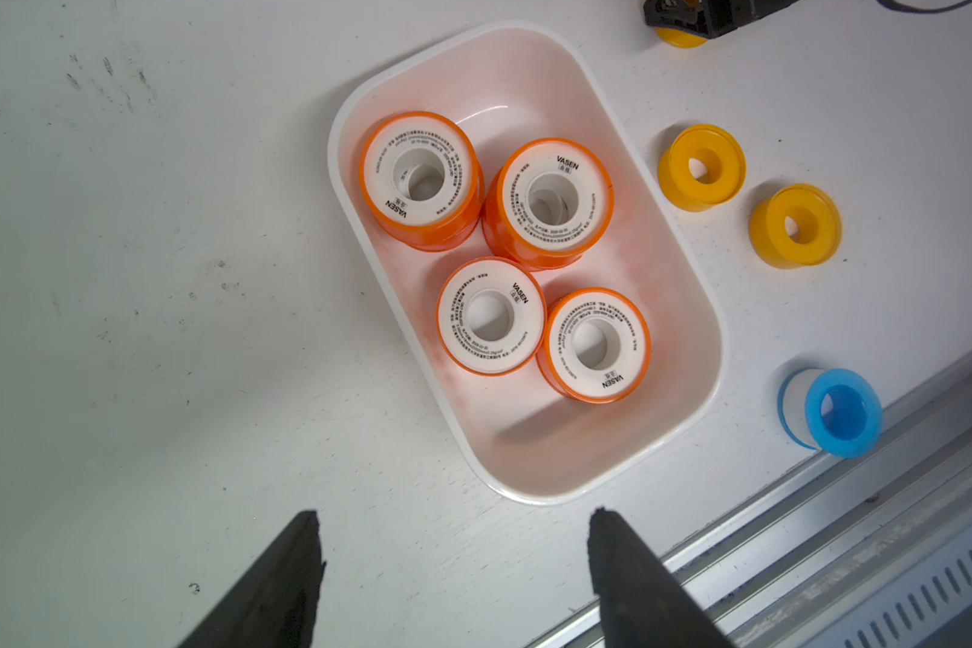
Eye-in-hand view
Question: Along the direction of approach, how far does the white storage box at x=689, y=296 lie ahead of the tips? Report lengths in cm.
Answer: approx. 15.4 cm

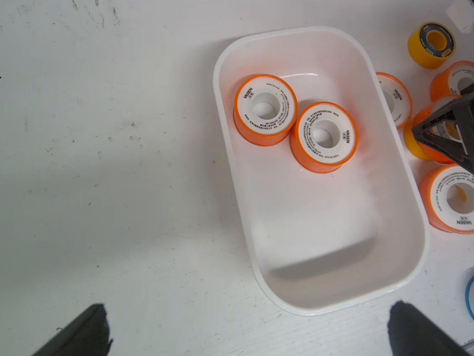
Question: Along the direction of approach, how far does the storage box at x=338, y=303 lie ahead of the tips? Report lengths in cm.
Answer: approx. 9.1 cm

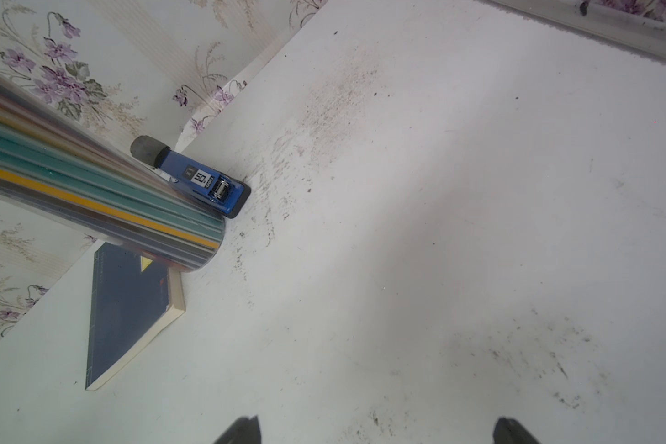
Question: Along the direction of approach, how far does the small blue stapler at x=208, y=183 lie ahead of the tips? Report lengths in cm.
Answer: approx. 23.8 cm

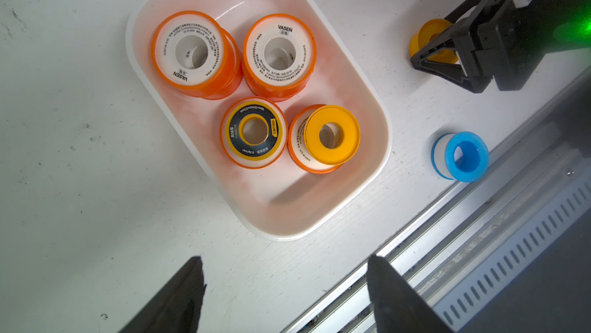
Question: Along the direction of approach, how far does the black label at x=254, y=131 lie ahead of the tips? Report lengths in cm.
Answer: approx. 14.7 cm

